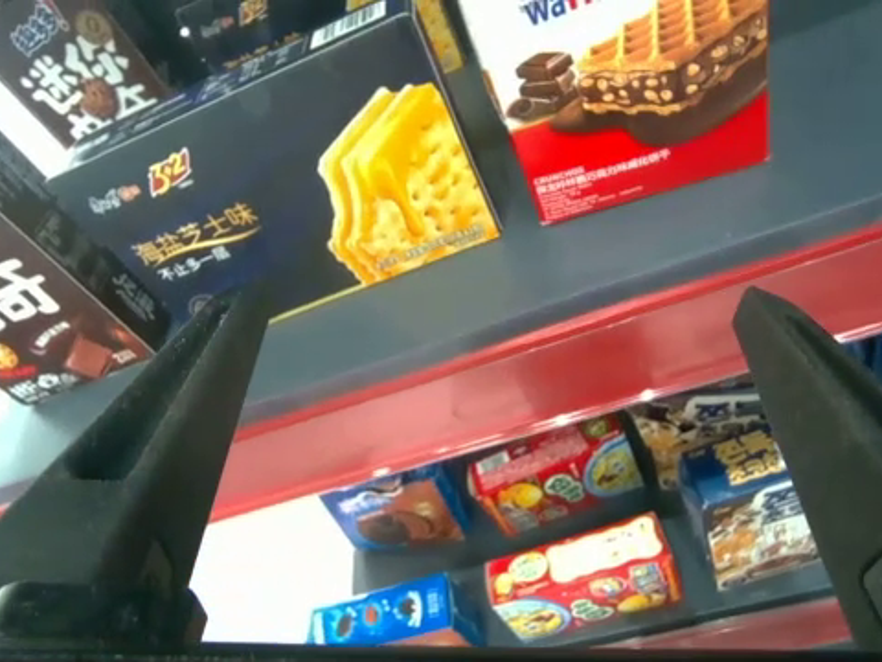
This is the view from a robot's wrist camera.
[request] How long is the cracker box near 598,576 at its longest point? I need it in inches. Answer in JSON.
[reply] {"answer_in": 5.9}
